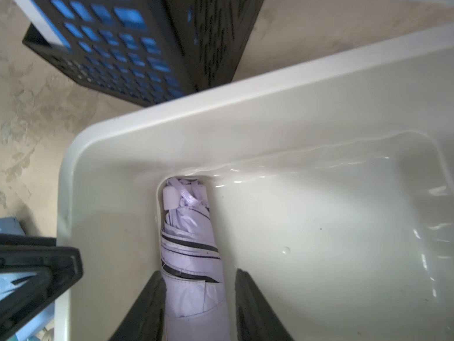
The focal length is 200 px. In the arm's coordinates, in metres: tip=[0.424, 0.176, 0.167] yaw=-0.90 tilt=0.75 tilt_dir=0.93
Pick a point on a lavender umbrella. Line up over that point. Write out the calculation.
Lavender umbrella: at (190, 236)
Going straight down, the gripper lands at: (228, 252)
Offset right in the picture ≈ -0.034 m
Offset up in the picture ≈ 0.017 m
Picture right, in the arm's axes = (cos(yaw), sin(yaw)) = (cos(-0.90), sin(-0.90)) = (0.622, -0.783)
Picture up, in the arm's axes = (-sin(yaw), cos(yaw)) = (0.783, 0.622)
Move = offset right · picture right + offset up · picture up = -0.034 · (0.622, -0.783) + 0.017 · (0.783, 0.622) = (-0.008, 0.037) m
Goal = tip + move = (0.424, 0.176) + (-0.008, 0.037) = (0.416, 0.213) m
Length of the move = √((-0.008)² + 0.037²) = 0.038 m
Lined up already (within 0.02 m)? 0.038 ≥ 0.02, so no
